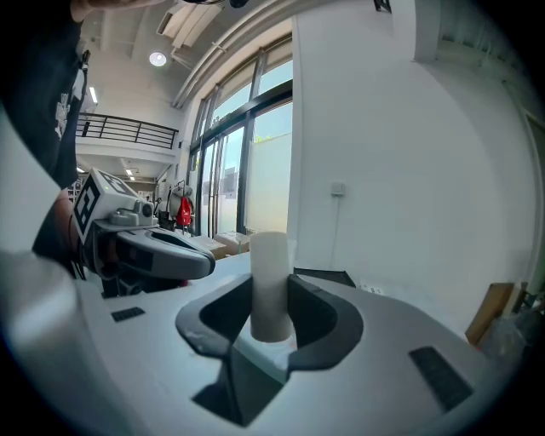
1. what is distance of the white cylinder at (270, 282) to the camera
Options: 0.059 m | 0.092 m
0.092 m
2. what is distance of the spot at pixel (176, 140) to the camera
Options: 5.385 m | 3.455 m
3.455 m
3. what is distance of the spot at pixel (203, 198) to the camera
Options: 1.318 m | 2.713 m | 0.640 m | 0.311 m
2.713 m
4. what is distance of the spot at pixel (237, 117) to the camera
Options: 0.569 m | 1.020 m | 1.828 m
1.828 m
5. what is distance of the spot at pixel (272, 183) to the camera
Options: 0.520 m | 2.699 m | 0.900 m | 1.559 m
1.559 m
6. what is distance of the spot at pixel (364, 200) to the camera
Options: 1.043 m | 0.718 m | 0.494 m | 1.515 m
0.718 m
